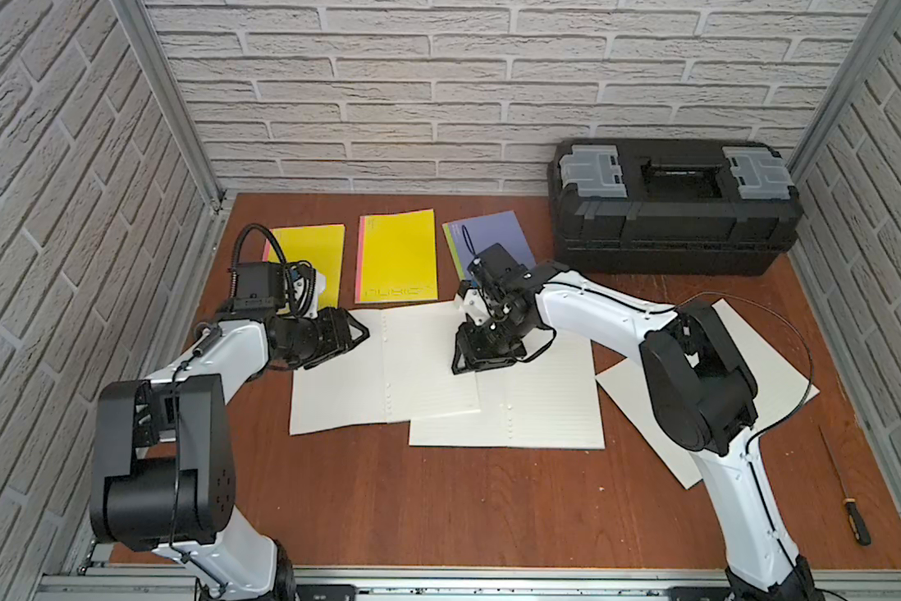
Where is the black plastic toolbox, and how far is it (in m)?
(619, 206), 0.987 m
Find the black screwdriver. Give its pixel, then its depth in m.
(855, 518), 0.831 m
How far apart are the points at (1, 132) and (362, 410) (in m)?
0.607
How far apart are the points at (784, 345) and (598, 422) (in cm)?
37.1
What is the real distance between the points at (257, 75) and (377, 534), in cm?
78.7
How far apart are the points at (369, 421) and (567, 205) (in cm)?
47.5
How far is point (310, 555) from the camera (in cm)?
80.7
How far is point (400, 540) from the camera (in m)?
0.822
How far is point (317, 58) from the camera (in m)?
1.035
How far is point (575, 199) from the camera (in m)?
0.994
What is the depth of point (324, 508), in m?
0.847
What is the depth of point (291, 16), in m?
0.971
